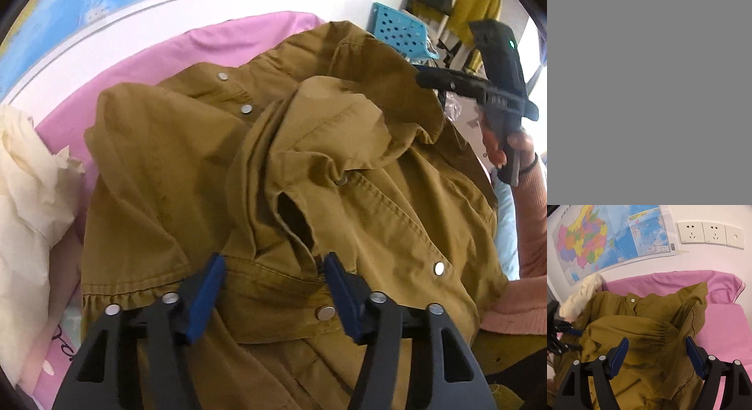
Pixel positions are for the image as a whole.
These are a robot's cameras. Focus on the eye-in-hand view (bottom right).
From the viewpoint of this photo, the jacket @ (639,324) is 206 mm away.
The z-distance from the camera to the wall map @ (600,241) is 343 mm.
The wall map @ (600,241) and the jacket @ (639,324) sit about 442 mm from each other.
